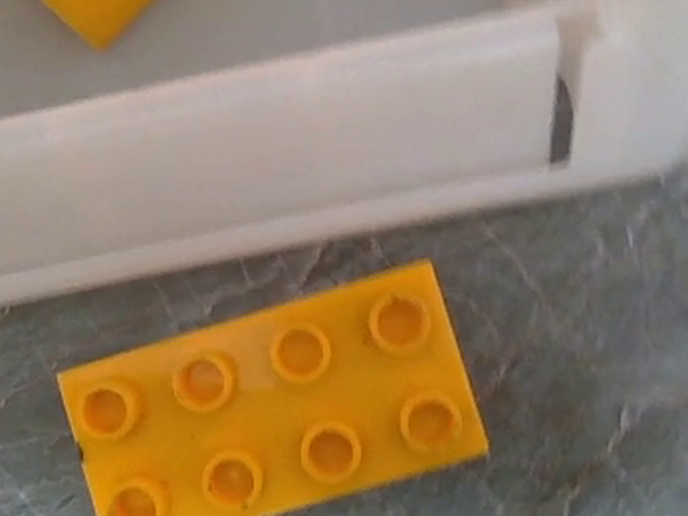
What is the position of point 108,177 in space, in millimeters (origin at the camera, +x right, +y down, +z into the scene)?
(-29, -10, 92)

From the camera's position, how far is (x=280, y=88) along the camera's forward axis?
0.089m

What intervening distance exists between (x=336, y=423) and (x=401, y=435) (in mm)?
11

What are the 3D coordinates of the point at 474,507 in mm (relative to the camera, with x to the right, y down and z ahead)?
(22, 42, 134)

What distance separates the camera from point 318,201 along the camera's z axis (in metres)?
0.099

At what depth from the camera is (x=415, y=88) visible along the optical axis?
0.090 m

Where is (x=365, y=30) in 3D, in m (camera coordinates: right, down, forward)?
(0.004, -0.039, 0.133)

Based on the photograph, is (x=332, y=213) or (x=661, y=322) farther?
(x=661, y=322)

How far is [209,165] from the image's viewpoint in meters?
0.093

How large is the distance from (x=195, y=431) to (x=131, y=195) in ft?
0.152

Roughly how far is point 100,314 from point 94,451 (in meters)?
0.024

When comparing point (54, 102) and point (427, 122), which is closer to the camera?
point (427, 122)

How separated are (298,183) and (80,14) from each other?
4.9cm

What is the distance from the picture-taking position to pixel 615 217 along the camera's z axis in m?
0.135

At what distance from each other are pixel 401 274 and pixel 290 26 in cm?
4.7

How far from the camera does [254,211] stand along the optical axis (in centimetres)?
9.9

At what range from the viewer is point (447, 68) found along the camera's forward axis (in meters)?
0.089

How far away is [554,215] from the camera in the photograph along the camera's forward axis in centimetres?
13.5

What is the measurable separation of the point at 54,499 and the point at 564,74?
10.7cm

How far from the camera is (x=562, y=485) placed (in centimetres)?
13.4

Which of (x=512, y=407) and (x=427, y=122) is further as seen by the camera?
(x=512, y=407)
